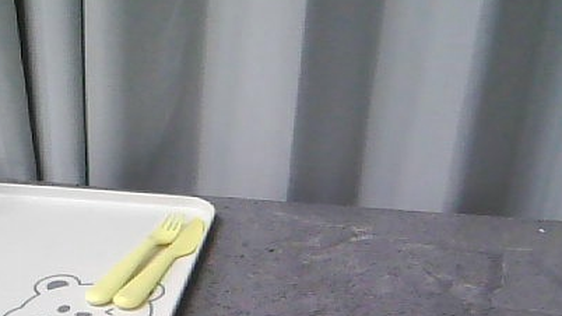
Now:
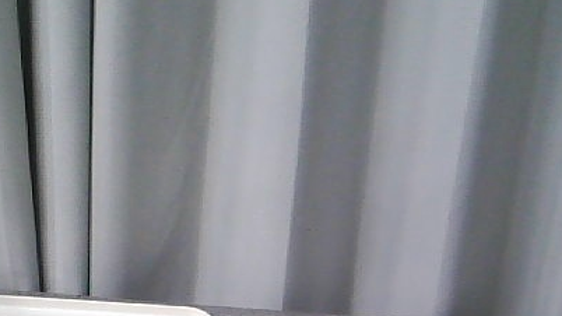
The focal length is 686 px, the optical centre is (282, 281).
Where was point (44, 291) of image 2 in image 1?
[41, 179]
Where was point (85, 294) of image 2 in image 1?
[84, 183]
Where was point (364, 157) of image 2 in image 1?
[375, 35]
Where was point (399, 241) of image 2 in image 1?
[409, 127]
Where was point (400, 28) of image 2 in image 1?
out of view
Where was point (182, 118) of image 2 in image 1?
out of view
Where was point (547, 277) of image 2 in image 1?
out of view
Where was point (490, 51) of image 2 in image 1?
out of view
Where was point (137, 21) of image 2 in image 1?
out of view
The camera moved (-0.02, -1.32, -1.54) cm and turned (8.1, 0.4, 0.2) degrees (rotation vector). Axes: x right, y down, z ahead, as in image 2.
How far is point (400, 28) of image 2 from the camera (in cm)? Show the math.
Same point in image 1: out of view, so can't triangulate
Estimated depth ≈ 65.9 cm
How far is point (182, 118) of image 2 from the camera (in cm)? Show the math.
Same point in image 1: out of view, so can't triangulate
Estimated depth ≈ 73.5 cm
